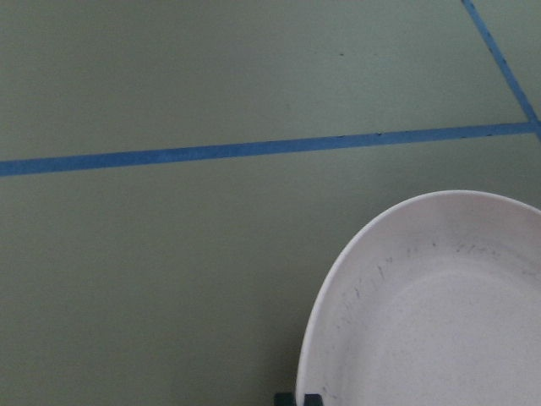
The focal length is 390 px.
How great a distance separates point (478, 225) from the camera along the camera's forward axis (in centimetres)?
21.9

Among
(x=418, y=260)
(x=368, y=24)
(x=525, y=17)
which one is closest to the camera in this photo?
(x=418, y=260)

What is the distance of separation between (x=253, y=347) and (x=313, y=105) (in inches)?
6.58

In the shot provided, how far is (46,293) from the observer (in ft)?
0.651

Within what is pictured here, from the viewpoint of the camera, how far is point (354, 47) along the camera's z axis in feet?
1.016

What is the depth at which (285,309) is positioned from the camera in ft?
0.701

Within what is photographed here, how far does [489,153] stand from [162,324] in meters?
0.249

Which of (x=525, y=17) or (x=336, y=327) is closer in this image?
(x=336, y=327)

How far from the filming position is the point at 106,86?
0.258 m

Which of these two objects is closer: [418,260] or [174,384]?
[174,384]

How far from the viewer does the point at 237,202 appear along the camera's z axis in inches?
9.31

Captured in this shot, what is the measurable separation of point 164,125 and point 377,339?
0.179 meters

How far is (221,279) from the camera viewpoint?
0.706 ft

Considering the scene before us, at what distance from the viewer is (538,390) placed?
0.209m

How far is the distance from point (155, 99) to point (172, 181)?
6.3 centimetres

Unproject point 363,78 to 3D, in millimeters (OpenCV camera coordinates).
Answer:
(70, -96, 297)

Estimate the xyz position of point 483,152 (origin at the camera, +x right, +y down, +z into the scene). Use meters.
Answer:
(0.153, -0.038, 0.283)

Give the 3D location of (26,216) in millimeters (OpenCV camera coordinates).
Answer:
(-133, 6, 214)

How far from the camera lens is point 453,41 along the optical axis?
1.086ft

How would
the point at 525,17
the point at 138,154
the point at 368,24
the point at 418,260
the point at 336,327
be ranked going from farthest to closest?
the point at 525,17, the point at 368,24, the point at 138,154, the point at 418,260, the point at 336,327

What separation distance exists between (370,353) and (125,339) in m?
0.122

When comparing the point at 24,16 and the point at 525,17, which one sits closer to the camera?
the point at 24,16

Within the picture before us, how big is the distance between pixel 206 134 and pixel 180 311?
0.371ft
